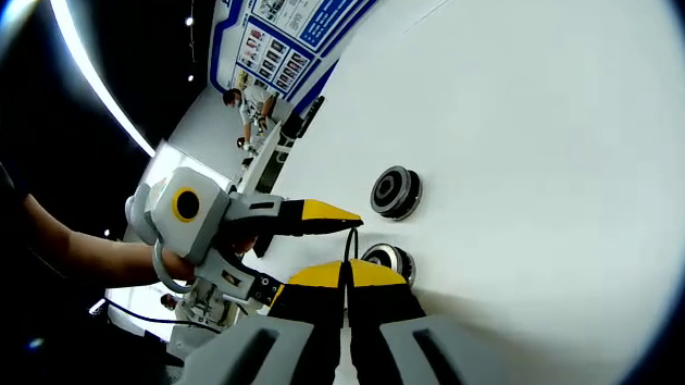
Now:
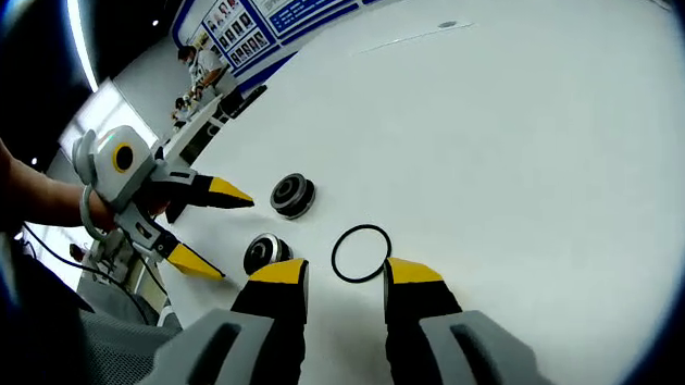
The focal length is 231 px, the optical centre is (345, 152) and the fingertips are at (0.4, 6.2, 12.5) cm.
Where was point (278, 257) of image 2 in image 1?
[399, 268]
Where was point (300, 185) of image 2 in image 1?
[403, 179]
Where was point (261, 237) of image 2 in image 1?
[372, 250]
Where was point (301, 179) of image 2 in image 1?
[403, 172]
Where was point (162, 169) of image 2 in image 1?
[239, 202]
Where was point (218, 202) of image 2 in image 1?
[317, 229]
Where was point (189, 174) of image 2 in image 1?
[273, 202]
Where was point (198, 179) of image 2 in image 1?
[285, 207]
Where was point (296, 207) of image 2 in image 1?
[404, 205]
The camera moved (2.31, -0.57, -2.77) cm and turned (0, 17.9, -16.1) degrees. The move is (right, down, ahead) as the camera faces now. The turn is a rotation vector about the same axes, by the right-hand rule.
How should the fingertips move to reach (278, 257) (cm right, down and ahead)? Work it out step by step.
Same point in image 1: (399, 268)
Lens distortion: too large to triangulate
Depth by eye: about 15.6 cm
Right of the camera: about -5.1 cm
Down from the camera: about 8.0 cm
From the fingertips = (right, down, depth) - fingertips = (-5.1, 8.0, 15.6) - (0.4, 6.2, 12.5) = (-5.5, 1.8, 3.1) cm
Between the fingers? no
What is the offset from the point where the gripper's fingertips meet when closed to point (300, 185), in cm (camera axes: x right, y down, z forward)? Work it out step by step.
Same point in image 1: (403, 179)
Lens distortion: too large to triangulate
Depth by eye: about 20.3 cm
Right of the camera: about -4.1 cm
Down from the camera: about 3.0 cm
From the fingertips = (right, down, depth) - fingertips = (-4.1, 3.0, 20.3) - (0.4, 6.2, 12.5) = (-4.5, -3.2, 7.8) cm
Between the fingers? no
